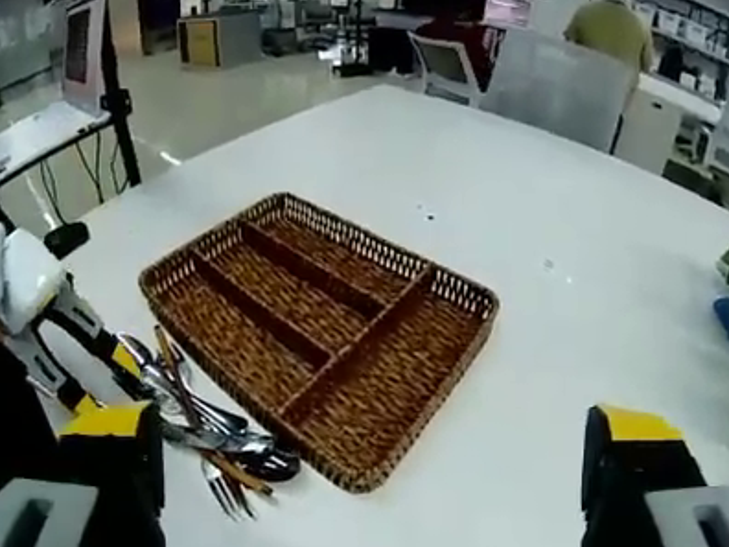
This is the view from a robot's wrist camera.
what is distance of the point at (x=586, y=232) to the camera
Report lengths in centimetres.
approx. 59.1 centimetres
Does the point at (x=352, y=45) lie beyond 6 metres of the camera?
no
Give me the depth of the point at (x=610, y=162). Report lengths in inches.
approx. 32.5 inches
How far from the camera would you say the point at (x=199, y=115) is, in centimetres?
approx. 311.6 centimetres
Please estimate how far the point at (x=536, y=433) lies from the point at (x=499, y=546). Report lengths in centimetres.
approx. 12.3 centimetres
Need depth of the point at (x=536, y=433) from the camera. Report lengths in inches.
approx. 13.4 inches
